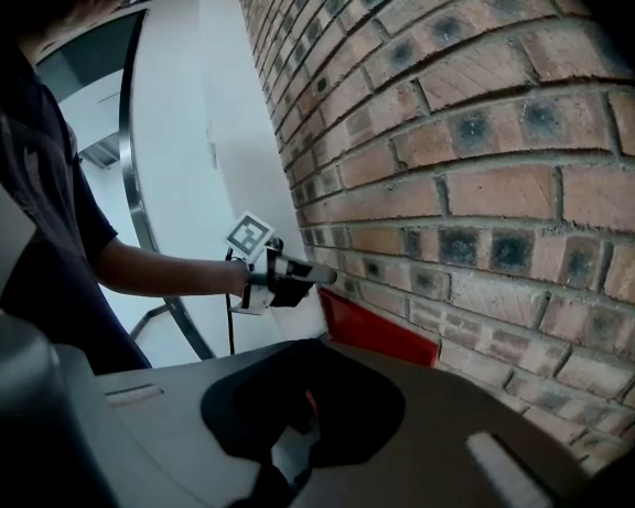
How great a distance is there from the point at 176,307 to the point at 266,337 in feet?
1.285

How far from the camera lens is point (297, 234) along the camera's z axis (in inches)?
21.05

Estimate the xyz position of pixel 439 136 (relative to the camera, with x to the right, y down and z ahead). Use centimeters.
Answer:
(13.4, -12.9, 13.9)

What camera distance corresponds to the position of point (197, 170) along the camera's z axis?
0.501m

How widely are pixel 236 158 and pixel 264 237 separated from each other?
352 mm

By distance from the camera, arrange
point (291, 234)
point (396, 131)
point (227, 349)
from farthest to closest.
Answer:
point (227, 349) → point (291, 234) → point (396, 131)

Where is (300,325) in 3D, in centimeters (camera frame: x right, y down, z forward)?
(-6.2, 26.4, 58.3)

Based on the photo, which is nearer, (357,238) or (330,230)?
(357,238)

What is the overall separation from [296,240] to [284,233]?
0.044 metres

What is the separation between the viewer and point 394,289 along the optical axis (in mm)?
278

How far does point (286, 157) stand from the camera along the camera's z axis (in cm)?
43.9

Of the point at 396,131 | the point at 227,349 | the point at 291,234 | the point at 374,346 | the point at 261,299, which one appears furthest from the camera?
the point at 227,349

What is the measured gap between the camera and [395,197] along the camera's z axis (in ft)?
0.721

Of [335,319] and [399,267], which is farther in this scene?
[335,319]

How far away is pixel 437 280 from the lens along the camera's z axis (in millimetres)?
203

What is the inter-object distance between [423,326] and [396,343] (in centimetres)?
9.6

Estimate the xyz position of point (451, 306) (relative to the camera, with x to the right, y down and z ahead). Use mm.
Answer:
(186, 72, 191)

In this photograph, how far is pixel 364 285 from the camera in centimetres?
34.9

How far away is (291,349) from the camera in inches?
3.53

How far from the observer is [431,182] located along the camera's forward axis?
16.9 cm

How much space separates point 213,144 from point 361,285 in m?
0.561

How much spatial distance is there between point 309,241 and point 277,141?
12.98 inches

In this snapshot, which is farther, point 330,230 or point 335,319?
point 335,319
